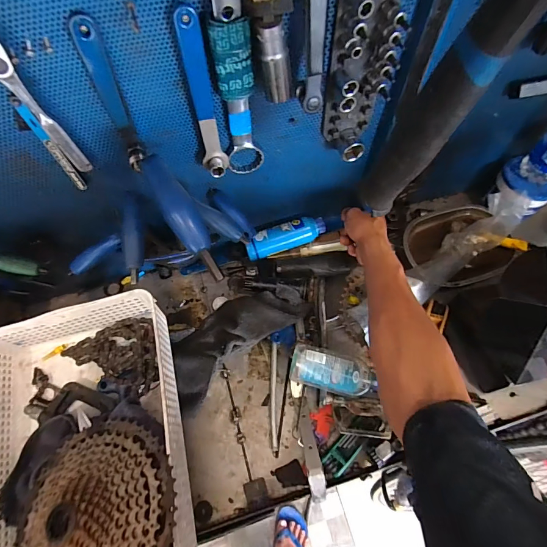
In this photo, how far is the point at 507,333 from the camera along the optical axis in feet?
1.629

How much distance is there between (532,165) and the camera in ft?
2.135

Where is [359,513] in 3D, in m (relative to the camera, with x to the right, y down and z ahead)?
(0.282, 0.782, 1.178)

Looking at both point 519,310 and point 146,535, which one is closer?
point 146,535

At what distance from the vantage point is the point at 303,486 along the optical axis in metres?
0.522

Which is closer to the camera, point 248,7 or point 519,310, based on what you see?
point 248,7

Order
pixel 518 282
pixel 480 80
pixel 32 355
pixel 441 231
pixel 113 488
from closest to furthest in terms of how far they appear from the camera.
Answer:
pixel 480 80 < pixel 113 488 < pixel 518 282 < pixel 32 355 < pixel 441 231

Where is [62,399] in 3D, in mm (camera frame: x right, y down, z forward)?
(-290, 173, 488)

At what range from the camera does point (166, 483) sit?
0.367 meters

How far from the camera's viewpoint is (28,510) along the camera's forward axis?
0.398m

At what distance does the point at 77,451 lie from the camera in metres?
0.409

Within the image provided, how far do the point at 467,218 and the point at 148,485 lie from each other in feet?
2.323

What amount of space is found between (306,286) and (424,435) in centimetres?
32.7

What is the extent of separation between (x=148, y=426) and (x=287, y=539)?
1005mm

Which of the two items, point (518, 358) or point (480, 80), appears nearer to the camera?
point (480, 80)

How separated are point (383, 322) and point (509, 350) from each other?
208mm

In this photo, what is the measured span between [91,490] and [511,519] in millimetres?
365

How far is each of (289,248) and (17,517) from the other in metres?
0.521

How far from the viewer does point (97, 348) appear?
509mm

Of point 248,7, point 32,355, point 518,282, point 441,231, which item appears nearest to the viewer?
point 248,7

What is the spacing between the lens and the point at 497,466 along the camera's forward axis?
27.2 centimetres

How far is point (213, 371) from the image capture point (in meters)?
0.589

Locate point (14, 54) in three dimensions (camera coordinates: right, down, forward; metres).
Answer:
(-0.231, -0.195, 0.312)
